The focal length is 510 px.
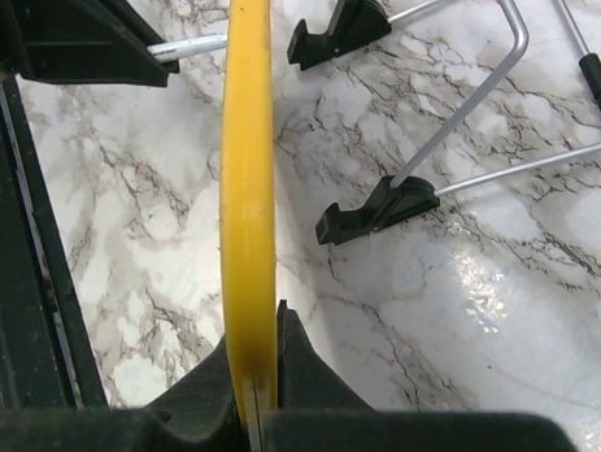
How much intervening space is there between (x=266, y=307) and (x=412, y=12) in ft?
1.149

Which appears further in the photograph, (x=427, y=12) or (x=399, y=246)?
(x=427, y=12)

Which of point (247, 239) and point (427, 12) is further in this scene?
point (427, 12)

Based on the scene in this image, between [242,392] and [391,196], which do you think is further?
[391,196]

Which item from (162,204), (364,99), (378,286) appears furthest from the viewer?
(162,204)

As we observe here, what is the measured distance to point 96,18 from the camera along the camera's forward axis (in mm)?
283

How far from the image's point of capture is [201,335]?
0.344 metres

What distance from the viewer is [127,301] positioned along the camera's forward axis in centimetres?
37.9

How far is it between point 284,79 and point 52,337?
0.887 ft

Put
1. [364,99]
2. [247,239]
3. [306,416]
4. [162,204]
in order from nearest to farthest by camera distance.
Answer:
[306,416]
[247,239]
[364,99]
[162,204]

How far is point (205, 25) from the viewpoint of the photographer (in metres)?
0.449

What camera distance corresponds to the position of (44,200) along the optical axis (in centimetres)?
45.5

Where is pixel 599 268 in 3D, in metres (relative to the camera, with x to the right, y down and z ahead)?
(0.157, 0.022, 0.267)

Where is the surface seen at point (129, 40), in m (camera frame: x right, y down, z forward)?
(-0.098, -0.105, 0.293)

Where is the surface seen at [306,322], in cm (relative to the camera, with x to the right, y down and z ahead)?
(0.4, 6.1, 31.9)

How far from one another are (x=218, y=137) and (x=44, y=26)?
5.66 inches

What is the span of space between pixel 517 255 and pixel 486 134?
0.079m

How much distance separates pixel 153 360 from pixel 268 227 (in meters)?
0.321

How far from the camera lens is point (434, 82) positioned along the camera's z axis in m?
0.343

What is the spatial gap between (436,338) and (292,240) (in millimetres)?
113

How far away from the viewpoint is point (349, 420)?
0.033m

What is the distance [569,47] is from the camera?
31.4 cm

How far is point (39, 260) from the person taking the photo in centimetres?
43.0
